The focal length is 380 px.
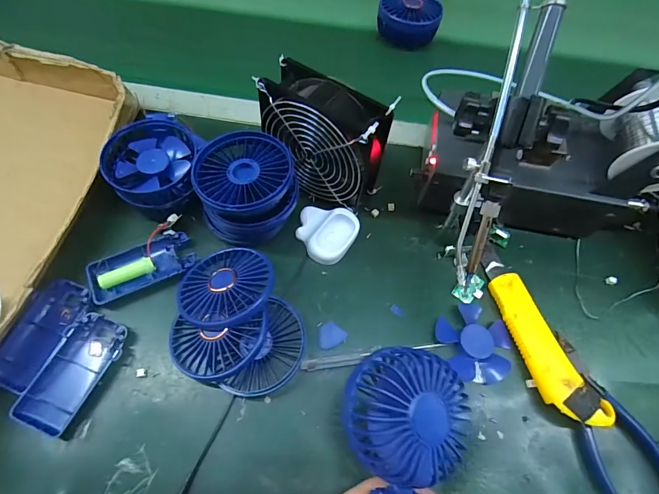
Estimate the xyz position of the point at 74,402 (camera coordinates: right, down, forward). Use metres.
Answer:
(-0.213, 0.130, 0.321)

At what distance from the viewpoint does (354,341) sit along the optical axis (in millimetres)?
351

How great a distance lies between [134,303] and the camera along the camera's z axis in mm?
367

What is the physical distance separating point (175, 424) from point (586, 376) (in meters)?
0.358

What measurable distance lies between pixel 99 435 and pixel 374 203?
32.6 cm

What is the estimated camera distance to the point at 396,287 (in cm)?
37.7

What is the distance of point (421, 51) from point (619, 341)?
44.4 cm

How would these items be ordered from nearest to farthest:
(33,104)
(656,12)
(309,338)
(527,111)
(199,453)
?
(527,111)
(199,453)
(309,338)
(33,104)
(656,12)

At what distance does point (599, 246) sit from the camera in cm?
40.7

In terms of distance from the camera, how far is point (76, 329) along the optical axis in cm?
33.1

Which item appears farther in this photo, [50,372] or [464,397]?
[50,372]

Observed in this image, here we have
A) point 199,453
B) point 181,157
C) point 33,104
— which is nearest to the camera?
point 199,453

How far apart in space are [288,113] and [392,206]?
0.148 meters

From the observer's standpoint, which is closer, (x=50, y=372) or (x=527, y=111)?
(x=527, y=111)

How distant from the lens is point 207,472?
0.300 metres

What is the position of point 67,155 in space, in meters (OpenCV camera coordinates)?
(-0.293, -0.102, 0.428)

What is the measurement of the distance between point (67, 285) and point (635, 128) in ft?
1.712

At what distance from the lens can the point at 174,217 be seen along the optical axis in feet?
1.234

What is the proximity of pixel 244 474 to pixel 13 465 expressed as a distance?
0.574 feet

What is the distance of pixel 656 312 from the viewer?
0.379 m

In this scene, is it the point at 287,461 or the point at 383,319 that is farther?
the point at 383,319

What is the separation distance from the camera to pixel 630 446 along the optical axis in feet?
1.058

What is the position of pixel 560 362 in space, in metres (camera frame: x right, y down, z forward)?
(0.199, 0.099, 0.329)
